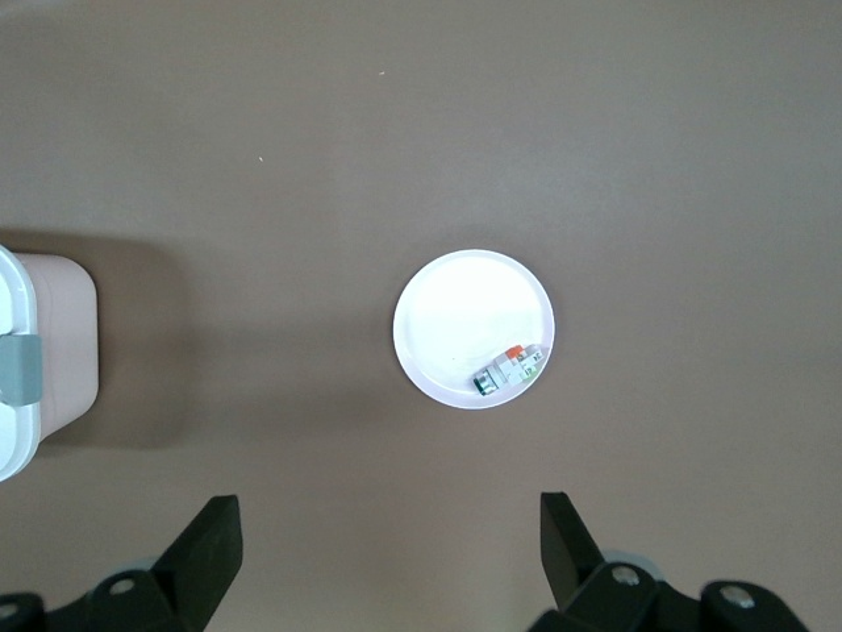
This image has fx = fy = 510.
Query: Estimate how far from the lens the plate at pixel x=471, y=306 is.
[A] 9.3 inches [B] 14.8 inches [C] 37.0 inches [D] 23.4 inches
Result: [D]
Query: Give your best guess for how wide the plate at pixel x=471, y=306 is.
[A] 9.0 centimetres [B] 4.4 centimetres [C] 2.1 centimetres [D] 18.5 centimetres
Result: [D]
